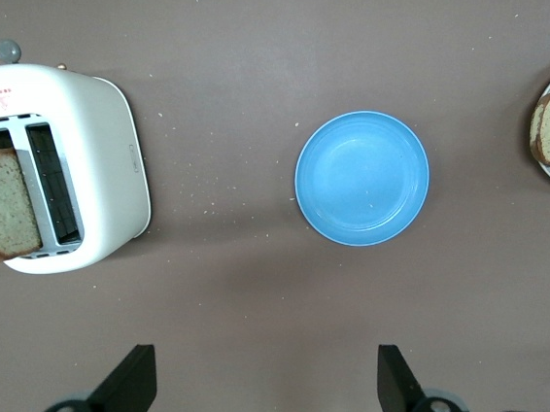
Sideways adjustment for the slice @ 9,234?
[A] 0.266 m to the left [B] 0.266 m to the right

A

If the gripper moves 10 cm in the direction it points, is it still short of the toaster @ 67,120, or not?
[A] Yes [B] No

A

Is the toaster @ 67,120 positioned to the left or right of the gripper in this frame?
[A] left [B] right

A

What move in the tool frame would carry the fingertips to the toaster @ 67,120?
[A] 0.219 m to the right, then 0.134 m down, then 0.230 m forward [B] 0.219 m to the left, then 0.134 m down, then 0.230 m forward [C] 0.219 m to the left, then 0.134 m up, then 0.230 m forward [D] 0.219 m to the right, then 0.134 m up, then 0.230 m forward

C

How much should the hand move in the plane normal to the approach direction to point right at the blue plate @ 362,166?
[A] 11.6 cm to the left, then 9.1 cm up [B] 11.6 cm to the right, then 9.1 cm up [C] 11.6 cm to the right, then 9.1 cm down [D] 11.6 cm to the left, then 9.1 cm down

B

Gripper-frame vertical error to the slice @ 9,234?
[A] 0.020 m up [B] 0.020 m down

A

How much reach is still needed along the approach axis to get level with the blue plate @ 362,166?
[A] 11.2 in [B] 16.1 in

B

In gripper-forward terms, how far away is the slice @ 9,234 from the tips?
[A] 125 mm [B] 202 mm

B

